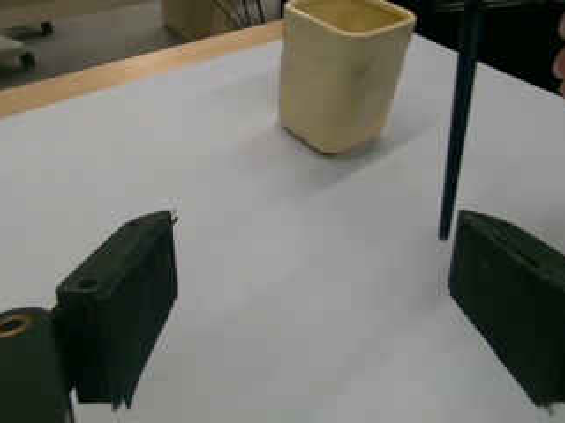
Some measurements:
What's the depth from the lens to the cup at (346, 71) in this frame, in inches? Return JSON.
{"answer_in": 10.9}
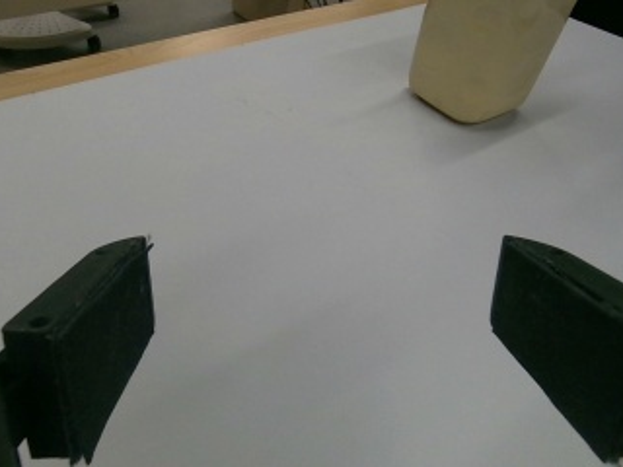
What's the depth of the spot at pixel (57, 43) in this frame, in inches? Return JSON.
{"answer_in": 60.1}
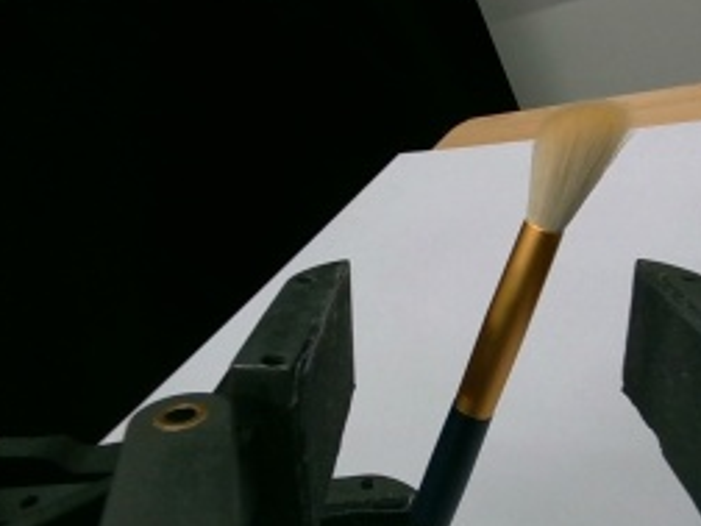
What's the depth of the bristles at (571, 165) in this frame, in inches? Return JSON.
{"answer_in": 3.3}
